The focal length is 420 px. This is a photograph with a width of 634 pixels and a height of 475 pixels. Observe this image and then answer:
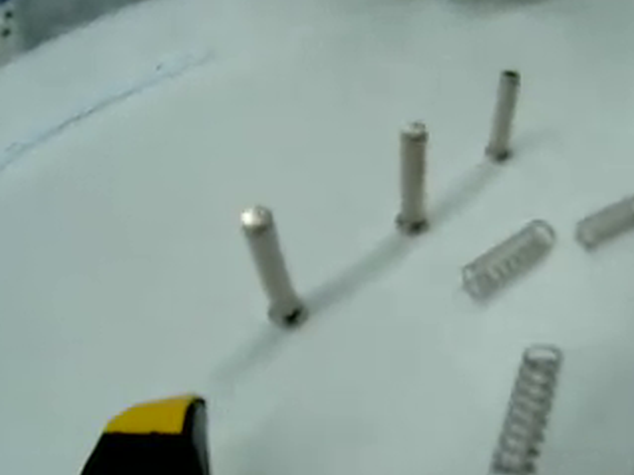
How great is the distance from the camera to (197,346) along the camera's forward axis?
7.15 inches

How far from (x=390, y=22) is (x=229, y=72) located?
215mm

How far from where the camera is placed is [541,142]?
25.4 centimetres

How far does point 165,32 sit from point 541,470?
0.667 meters

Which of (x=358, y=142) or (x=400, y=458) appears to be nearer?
(x=400, y=458)

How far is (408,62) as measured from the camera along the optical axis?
37.1 centimetres

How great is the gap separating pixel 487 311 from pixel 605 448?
0.079m

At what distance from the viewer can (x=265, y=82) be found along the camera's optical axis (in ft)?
1.212

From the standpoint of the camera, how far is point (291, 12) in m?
0.547

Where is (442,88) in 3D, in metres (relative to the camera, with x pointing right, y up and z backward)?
(0.101, 0.125, -0.325)

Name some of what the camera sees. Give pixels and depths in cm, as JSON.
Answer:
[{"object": "spring", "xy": [529, 408], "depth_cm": 13.5}]

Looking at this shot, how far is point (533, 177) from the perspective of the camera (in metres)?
0.229

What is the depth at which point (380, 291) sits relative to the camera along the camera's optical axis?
0.189m

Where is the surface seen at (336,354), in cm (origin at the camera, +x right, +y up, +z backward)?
(0.7, -4.8, -16.9)

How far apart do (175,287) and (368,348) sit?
103 millimetres

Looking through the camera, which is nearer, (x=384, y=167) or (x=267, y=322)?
(x=267, y=322)

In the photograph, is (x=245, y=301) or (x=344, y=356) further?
(x=245, y=301)

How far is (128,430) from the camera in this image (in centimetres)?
8.9
